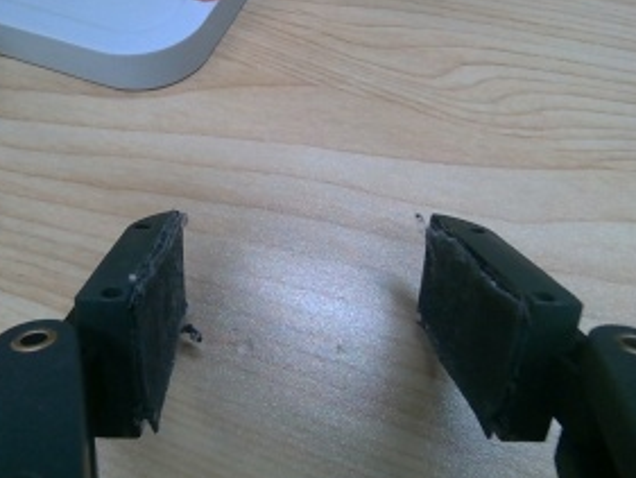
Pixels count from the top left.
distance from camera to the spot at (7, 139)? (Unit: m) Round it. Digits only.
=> 0.12
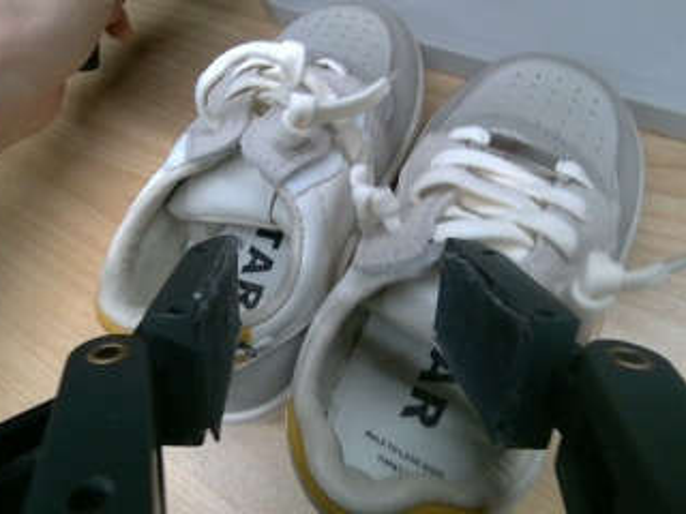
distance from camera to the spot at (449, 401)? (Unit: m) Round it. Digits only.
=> 0.13
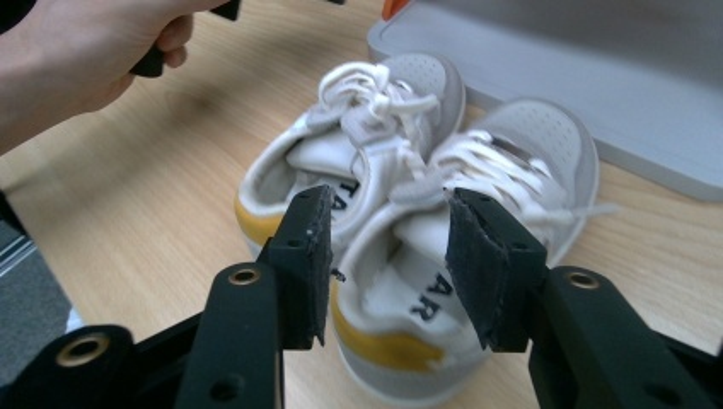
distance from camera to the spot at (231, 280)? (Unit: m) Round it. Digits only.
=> 0.07
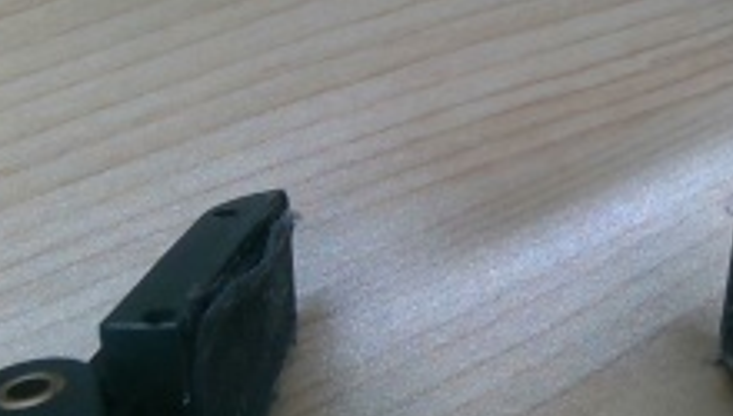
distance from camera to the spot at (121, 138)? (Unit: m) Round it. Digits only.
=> 0.13
